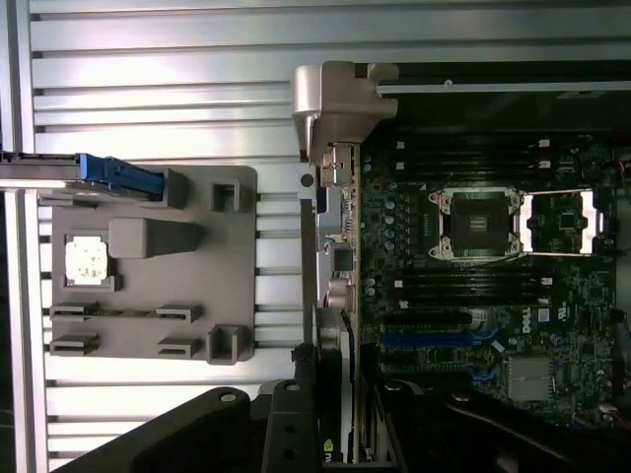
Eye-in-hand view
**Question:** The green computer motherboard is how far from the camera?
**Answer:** 39.4 centimetres

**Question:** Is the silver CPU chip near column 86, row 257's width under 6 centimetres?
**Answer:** yes

